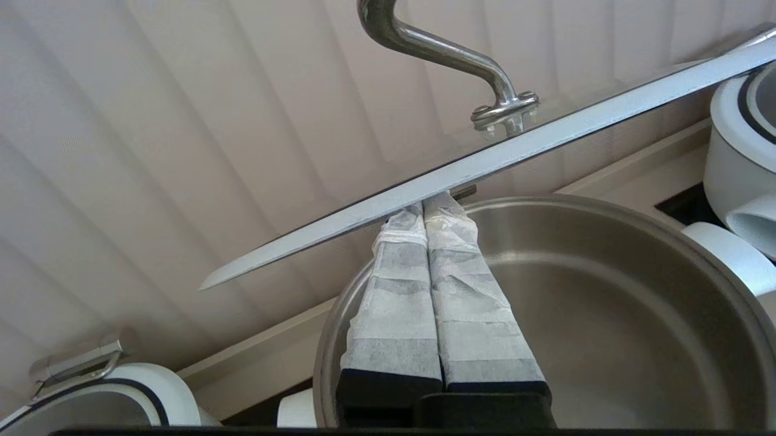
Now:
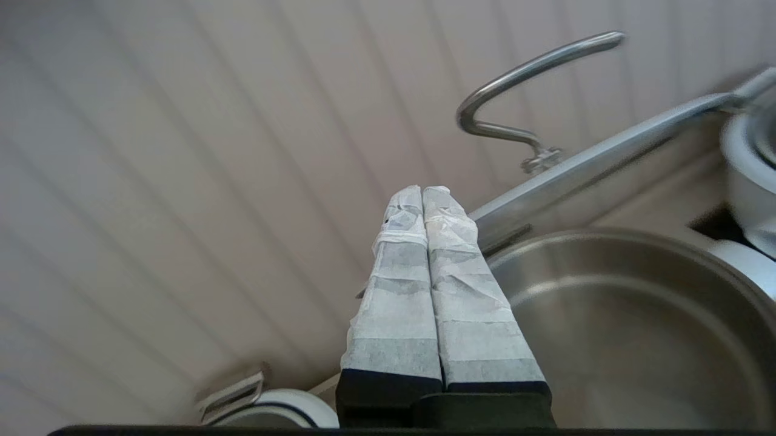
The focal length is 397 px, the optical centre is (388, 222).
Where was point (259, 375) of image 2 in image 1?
[116, 345]
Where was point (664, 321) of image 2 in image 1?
[618, 314]
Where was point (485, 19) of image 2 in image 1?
out of view
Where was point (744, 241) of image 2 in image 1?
[723, 226]
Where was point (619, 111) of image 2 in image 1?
[598, 58]
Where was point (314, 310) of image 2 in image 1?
[202, 267]
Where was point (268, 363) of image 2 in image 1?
[137, 328]
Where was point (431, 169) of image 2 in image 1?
[357, 101]
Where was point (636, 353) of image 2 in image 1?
[580, 351]
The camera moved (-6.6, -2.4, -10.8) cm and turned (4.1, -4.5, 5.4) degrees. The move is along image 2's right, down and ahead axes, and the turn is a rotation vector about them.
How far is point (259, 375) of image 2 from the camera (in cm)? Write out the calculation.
Same point in image 1: (116, 345)
Lens distortion: small
Without the rotation = (116, 345) rotated by (-4.1, 4.5, -5.4) degrees = (167, 393)
Disparity in x = 167 - 259 = -92 px
Pixels from centre = 167 - 388 = -221 px
Depth = (focal length · move right - pixels from centre · move ahead) / disparity = (397 · (-6.6) - (-221) · (-10.8)) / (-92) = (-2620.2 - 2386.8) / (-92) = -5007 / (-92) = 54.4 cm
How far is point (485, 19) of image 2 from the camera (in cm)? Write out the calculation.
Same point in image 1: out of view, so can't triangulate
Depth by eye ≈ 45.9 cm
